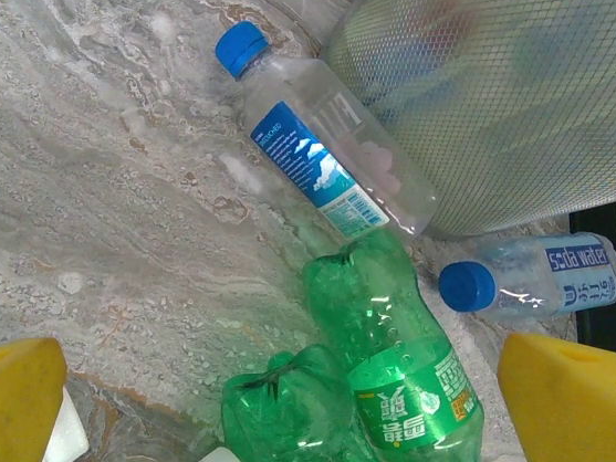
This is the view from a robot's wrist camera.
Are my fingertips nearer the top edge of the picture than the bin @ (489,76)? No.
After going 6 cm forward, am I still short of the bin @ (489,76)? Yes
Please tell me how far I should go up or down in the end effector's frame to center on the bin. You need 3.4 cm up.
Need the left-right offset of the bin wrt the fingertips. Probably 10.3 cm right.
